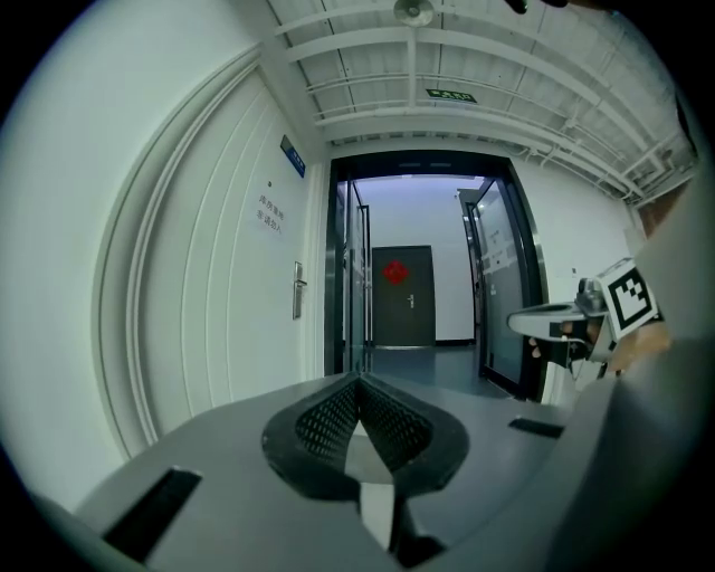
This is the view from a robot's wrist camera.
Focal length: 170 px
<question>Say how far the spot at (x=355, y=200) is from the spot at (x=401, y=272). In feet, please. Digits only.</question>
<answer>8.2</answer>
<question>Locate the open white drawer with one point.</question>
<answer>No open white drawer in view</answer>
<question>Depth of the spot at (x=466, y=390) from the viewer? In feet, please. Digits only.</question>
<answer>4.9</answer>
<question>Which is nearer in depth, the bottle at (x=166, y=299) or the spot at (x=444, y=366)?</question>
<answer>Not in this picture</answer>
